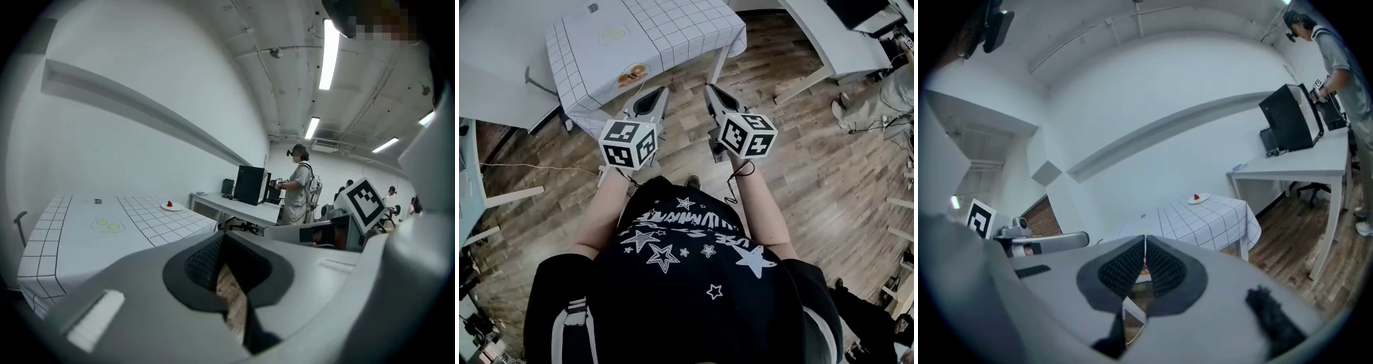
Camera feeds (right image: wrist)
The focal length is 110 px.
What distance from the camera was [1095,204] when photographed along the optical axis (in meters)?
1.089

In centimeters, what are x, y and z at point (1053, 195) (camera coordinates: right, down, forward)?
(-89.5, 13.3, 83.2)

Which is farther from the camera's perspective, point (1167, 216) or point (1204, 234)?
point (1167, 216)

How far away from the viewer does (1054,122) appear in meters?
0.965

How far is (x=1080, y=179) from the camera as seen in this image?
1100 mm

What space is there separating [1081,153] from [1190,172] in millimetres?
1079

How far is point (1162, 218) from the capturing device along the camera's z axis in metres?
0.632

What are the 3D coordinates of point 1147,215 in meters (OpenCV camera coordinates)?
(0.003, 0.269, 0.831)

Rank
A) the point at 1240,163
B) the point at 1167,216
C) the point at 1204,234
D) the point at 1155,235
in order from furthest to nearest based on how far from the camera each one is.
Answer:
the point at 1240,163 > the point at 1167,216 > the point at 1155,235 > the point at 1204,234

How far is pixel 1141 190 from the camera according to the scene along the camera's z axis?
103.3 centimetres

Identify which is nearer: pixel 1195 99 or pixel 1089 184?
pixel 1195 99

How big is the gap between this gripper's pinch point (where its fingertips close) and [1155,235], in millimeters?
417

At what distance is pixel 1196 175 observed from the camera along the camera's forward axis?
97.1 cm

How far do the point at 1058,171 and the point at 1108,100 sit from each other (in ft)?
2.809

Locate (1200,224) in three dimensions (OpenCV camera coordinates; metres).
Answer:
(0.216, 0.173, 0.388)

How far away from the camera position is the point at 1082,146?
93.4cm

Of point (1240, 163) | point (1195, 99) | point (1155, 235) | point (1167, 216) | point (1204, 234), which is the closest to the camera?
point (1204, 234)

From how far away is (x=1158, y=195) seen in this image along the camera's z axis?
3.331 ft

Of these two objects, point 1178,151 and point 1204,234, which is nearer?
point 1204,234

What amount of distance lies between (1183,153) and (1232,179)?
565 mm

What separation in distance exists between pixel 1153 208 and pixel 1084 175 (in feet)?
2.719

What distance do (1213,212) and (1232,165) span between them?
0.828 meters

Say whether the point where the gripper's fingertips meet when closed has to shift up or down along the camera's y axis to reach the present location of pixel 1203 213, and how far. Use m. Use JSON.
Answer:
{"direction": "down", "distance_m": 0.100}

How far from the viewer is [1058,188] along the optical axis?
0.829 metres

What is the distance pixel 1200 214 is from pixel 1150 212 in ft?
1.493

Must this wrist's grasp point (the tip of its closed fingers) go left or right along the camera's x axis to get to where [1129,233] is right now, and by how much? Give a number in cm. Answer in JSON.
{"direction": "left", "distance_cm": 9.9}

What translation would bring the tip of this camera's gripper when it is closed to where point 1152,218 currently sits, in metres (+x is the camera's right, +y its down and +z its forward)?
(0.048, 0.201, 0.598)
